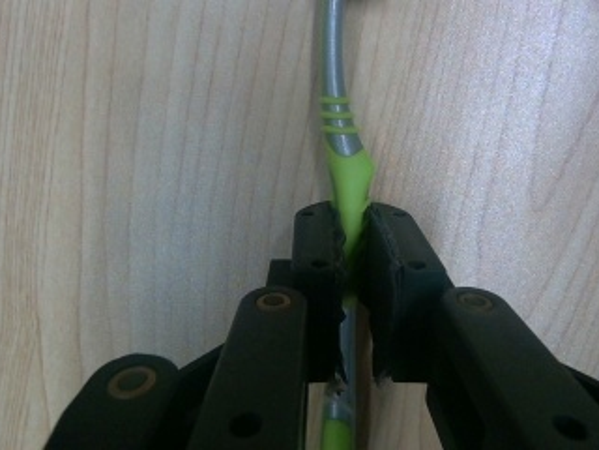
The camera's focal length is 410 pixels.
Depth reading at the toothbrush handle at pixel x=339, y=141? 8 centimetres
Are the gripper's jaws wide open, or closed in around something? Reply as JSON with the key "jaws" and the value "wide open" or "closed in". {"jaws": "closed in"}
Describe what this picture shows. A black two-fingered gripper reaches in from the bottom of the view, with its fingers on either side of a slim green and grey object that looks like a toothbrush. The object runs up and down the picture over a pale wood-grain surface, and its top end is cut off by the edge of the photo.
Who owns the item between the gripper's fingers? The photo can't show who owns it.
